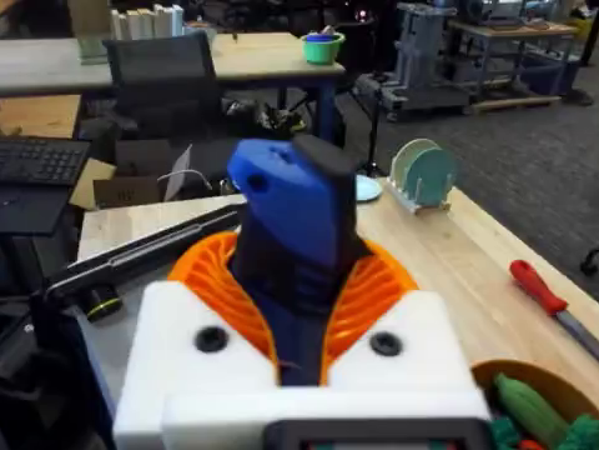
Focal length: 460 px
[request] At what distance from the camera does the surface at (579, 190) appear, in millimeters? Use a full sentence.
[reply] From where the picture was taken, the surface at (579, 190) is about 2990 mm away.
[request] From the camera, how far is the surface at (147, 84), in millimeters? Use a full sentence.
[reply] In camera coordinates, the surface at (147, 84) has a depth of 1995 mm.
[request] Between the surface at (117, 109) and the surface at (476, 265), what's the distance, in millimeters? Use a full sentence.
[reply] The actual distance between the surface at (117, 109) and the surface at (476, 265) is close to 1772 mm.
